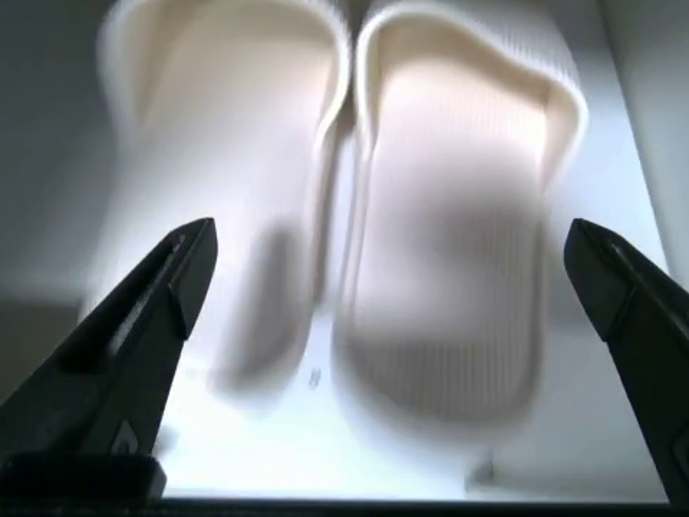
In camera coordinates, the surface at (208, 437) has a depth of 36.2 cm.
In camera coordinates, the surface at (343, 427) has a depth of 36.4 cm.
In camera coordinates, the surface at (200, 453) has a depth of 35.8 cm.
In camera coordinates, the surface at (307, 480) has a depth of 35.0 cm.
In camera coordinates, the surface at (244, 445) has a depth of 36.0 cm.
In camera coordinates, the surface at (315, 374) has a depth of 38.1 cm.
